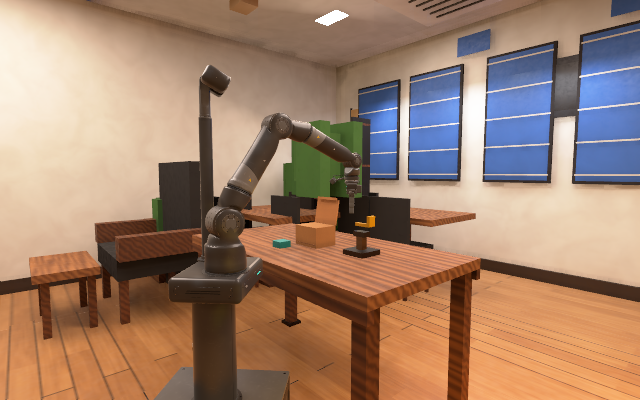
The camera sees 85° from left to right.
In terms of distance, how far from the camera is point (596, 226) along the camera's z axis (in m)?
3.437

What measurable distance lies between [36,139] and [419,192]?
14.798 ft

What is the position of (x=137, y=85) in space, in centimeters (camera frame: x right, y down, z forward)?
(-212.3, -133.2, 406.4)

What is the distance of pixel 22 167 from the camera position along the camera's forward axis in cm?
344.3

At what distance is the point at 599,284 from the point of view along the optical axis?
3.411 meters

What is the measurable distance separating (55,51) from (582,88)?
5.282 metres

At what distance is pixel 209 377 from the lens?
1.257 metres

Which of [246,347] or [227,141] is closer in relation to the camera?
[246,347]

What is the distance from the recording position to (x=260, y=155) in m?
1.304

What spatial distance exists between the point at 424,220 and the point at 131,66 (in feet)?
11.990

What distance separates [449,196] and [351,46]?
8.351 feet

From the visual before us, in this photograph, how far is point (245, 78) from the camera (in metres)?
4.957

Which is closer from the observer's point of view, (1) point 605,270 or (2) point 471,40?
(1) point 605,270

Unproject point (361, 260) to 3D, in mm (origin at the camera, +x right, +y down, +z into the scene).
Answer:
(191, 278, 1604)

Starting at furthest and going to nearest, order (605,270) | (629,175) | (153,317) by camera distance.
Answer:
(605,270)
(629,175)
(153,317)

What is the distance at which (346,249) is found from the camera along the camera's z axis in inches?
67.70

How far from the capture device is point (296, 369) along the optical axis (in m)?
2.104

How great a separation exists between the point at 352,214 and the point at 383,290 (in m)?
2.446

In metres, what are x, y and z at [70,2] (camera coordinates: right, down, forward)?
(-2.580, -2.043, 3.613)

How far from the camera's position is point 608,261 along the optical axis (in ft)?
11.092

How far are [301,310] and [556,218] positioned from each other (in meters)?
2.846

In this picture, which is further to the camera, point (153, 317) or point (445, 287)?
point (445, 287)

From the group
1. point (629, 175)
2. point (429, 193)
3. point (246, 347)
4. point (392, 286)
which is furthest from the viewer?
point (429, 193)
